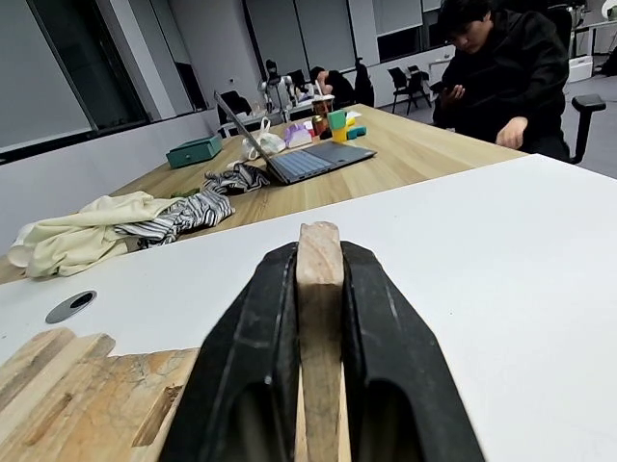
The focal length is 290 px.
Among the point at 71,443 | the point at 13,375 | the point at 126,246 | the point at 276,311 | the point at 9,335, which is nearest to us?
the point at 276,311

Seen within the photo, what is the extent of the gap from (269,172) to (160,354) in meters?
0.584

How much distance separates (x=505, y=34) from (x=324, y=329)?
148.5cm

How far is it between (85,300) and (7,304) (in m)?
0.148

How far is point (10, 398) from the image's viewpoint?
0.216m

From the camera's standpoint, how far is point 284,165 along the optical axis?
765 mm

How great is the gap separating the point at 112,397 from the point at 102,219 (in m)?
0.393

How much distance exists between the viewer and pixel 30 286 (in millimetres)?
432

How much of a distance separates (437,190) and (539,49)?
1.089 meters

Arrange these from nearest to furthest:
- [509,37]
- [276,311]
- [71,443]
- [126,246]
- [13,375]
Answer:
[276,311], [71,443], [13,375], [126,246], [509,37]

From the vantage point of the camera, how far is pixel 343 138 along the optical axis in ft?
2.948

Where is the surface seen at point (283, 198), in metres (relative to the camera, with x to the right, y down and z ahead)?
(-0.060, -0.078, 0.557)

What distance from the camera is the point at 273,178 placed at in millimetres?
708

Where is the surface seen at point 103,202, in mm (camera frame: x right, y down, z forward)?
(-382, -66, 529)

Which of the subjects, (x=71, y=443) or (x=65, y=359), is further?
(x=65, y=359)

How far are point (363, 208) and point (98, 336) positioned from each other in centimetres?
32.5

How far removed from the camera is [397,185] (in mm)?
487

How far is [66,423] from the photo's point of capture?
188mm

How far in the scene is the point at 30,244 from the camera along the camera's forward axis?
466 millimetres

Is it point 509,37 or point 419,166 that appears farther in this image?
point 509,37

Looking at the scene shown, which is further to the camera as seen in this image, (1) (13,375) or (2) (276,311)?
(1) (13,375)

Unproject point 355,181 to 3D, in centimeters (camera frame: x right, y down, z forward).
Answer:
(7.4, -10.8, 54.4)

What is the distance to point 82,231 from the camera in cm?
48.0
